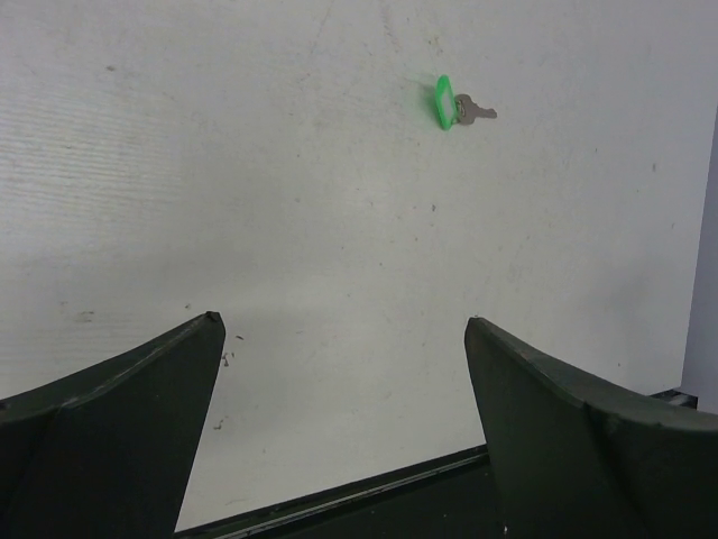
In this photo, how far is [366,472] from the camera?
0.354 m

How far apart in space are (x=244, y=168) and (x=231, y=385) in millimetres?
137

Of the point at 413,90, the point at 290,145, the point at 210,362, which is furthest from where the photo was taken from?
the point at 413,90

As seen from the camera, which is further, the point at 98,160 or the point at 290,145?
the point at 290,145

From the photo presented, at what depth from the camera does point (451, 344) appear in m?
0.391

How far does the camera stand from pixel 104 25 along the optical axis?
22.3 cm

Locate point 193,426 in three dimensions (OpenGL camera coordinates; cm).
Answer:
(-4.7, -4.4, -12.7)

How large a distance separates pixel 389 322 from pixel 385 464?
0.394ft

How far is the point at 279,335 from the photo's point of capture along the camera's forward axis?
0.297 meters

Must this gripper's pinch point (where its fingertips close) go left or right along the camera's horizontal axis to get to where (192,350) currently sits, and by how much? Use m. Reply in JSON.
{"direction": "left", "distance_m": 0.042}

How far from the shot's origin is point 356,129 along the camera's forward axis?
12.31 inches

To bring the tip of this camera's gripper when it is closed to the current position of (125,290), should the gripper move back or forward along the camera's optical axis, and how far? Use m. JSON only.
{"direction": "forward", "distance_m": 0.092}

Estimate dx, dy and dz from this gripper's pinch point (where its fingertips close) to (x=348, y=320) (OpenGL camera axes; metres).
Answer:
(-0.001, -0.017, -0.177)

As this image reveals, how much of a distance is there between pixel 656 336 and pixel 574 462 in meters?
0.684

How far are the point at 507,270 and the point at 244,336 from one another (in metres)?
0.262

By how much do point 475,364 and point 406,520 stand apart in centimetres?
30.9

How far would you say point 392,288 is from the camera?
0.347 metres

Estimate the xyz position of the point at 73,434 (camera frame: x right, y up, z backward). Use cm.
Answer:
(-4.8, -2.7, -7.4)

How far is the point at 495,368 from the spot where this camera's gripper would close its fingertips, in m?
0.053

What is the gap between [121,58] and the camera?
228mm

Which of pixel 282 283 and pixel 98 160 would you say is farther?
pixel 282 283

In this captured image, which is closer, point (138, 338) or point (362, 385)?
point (138, 338)

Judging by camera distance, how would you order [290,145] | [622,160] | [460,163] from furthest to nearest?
[622,160] > [460,163] > [290,145]

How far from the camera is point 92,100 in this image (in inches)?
8.80

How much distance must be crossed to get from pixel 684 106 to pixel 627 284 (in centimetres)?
26.9

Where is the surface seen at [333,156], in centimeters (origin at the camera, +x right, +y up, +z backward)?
(-1.6, 8.1, -30.5)

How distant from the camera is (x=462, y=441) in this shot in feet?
1.364
